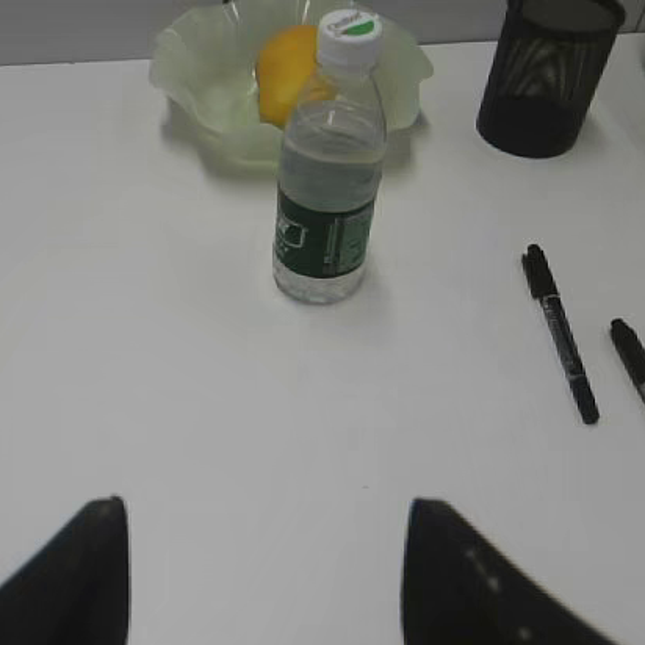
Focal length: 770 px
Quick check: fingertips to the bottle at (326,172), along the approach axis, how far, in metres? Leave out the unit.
0.324
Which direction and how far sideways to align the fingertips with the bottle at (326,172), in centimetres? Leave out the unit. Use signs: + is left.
-3.8
